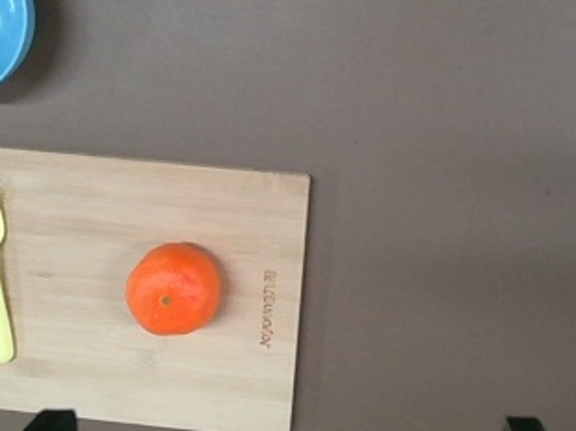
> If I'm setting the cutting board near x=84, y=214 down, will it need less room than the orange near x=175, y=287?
No
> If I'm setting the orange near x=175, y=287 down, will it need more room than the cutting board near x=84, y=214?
No
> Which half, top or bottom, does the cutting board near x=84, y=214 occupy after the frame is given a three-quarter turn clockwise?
Bottom
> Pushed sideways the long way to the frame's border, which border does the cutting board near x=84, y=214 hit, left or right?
Right
